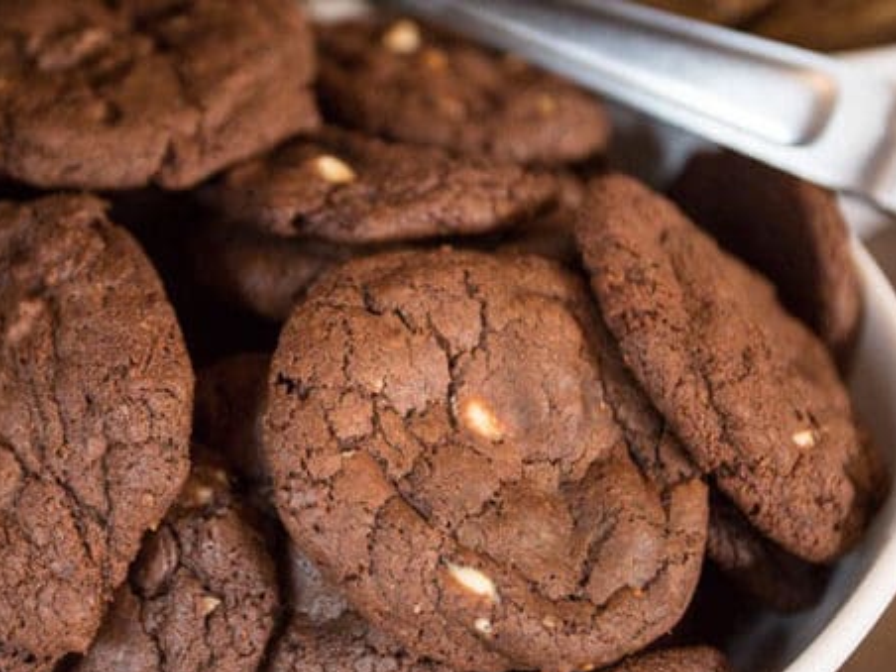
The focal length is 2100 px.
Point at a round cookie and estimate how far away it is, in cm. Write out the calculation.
Pixel: (472, 464)
Endpoints: (314, 290), (635, 647)
Apparent span = √((635 − 314)² + (647 − 290)²) = 480 px
Real span ≈ 7.3 cm
Distance = focal length × real span ÷ apparent span = 2100 × 7.3 ÷ 480 = 31.9 cm
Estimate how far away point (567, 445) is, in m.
0.326
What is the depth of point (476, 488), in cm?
31.7
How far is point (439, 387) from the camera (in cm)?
32.3
